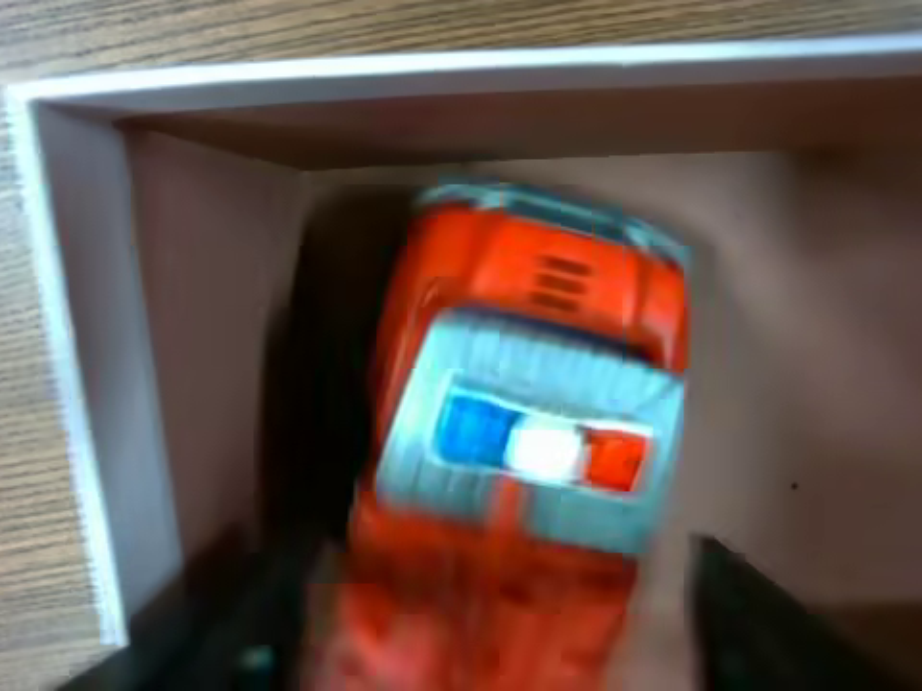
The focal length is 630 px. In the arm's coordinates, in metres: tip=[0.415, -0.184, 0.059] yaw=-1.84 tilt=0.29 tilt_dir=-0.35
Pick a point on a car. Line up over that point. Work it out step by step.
Car: pixel (529, 384)
Where the gripper would land: (495, 567)
Error right in the picture ≈ 0.005 m
Error up in the picture ≈ 0.028 m
Picture right, in the arm's axes = (cos(yaw), sin(yaw)) = (cos(-1.84), sin(-1.84)) = (-0.266, -0.964)
Picture up, in the arm's axes = (-sin(yaw), cos(yaw)) = (0.964, -0.266)
Move = error right × picture right + error up × picture up = 0.005 × (-0.266, -0.964) + 0.028 × (0.964, -0.266) = (0.026, -0.012) m
Goal = tip + move = (0.415, -0.184) + (0.026, -0.012) = (0.441, -0.196) m
Length of the move = √(0.026² + (-0.012)²) = 0.029 m
Lined up before the move (within 0.02 m)? 0.029 ≥ 0.02, so no
